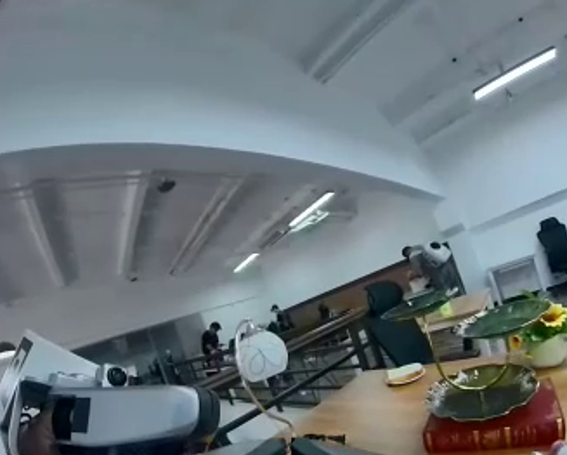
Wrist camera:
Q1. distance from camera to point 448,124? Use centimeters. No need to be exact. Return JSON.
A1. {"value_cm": 435}

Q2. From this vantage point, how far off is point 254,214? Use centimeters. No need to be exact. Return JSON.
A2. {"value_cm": 534}

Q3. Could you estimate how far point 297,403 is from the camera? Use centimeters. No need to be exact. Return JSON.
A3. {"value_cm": 241}

